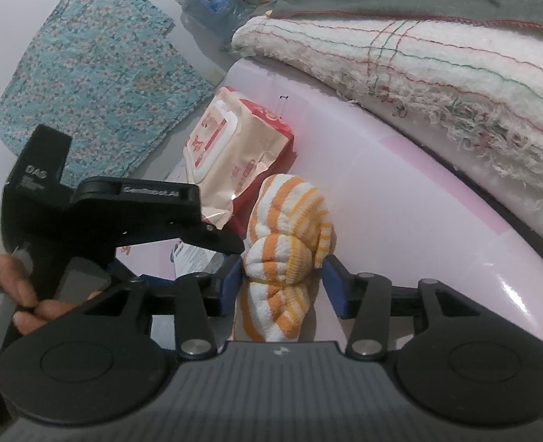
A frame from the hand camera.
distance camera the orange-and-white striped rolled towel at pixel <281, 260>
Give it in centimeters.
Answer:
From the lens, the orange-and-white striped rolled towel at pixel <281, 260> is about 12.0 cm away.
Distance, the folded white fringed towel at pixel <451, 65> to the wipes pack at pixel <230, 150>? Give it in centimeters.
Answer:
A string stretched from the folded white fringed towel at pixel <451, 65> to the wipes pack at pixel <230, 150> would measure 17.8 cm.
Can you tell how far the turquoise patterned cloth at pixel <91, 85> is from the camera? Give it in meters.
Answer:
The distance from the camera to the turquoise patterned cloth at pixel <91, 85> is 1.332 m.
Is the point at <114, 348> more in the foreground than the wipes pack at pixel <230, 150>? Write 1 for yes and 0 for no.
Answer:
1
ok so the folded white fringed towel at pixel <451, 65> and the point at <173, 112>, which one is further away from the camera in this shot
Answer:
Checking the folded white fringed towel at pixel <451, 65> against the point at <173, 112>, the farther from the camera turns out to be the point at <173, 112>.
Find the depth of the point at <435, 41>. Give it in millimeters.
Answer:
The z-distance from the camera to the point at <435, 41> is 140 mm.
